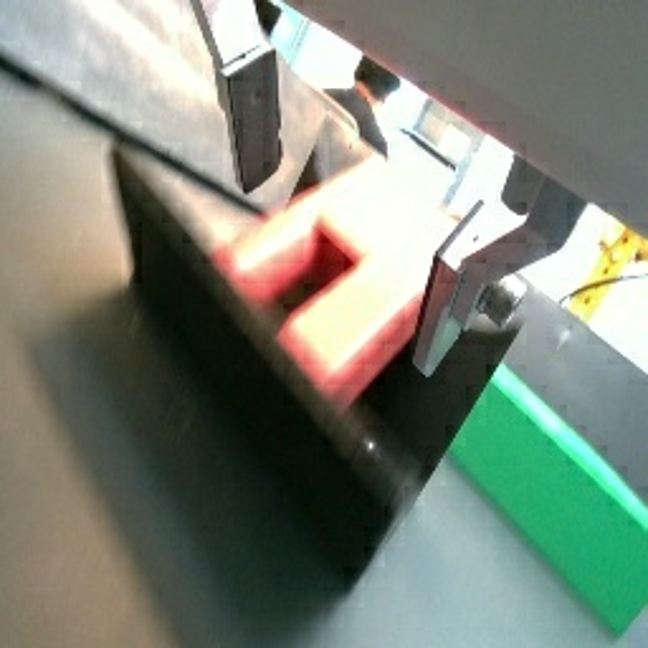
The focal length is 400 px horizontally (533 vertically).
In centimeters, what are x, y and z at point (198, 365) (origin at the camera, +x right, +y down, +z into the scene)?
(-4.1, 1.1, 13.6)

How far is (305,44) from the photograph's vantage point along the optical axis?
243.0 centimetres

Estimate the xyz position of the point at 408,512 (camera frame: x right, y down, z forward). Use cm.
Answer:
(3.9, 6.0, 16.6)

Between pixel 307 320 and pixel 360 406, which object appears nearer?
pixel 307 320

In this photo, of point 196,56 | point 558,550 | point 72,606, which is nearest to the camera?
point 72,606

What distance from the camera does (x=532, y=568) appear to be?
8.34 inches

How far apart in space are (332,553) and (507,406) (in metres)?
0.175

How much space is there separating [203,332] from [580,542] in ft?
0.765

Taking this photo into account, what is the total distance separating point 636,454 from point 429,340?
0.506 metres

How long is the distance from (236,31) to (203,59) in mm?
296

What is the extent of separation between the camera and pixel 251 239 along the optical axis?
14.2 centimetres

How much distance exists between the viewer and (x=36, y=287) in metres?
0.117

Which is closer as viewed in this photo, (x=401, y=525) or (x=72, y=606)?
(x=72, y=606)

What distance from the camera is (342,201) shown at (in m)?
0.163

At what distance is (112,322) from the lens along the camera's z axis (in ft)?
0.422

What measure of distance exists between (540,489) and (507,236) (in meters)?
0.187

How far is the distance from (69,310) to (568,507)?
10.32 inches

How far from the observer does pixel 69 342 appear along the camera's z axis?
0.357ft

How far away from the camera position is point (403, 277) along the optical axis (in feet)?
0.465

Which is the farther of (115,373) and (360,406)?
(360,406)

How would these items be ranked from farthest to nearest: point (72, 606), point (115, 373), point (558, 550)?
point (558, 550) → point (115, 373) → point (72, 606)

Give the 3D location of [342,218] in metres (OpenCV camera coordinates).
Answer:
(0.010, -0.031, 0.156)

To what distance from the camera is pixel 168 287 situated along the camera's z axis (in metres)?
0.131
